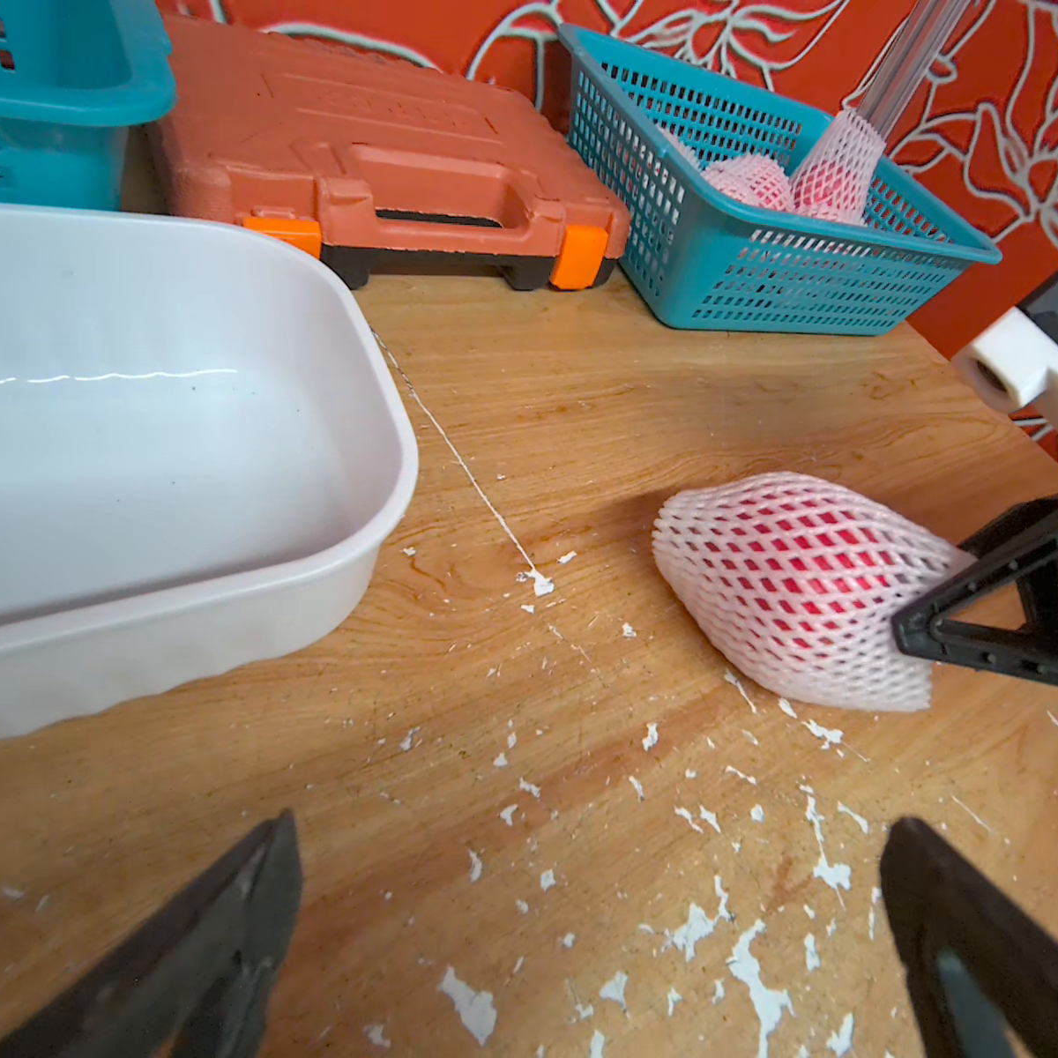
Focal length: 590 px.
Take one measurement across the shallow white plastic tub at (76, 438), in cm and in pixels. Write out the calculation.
Physical span ≈ 16.1 cm
Edge pixels: (77, 212), (77, 714)
Span in pixels = 714 - 212 = 502 px
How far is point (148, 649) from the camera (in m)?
0.156
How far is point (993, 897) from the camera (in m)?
0.075
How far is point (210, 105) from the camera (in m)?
0.302
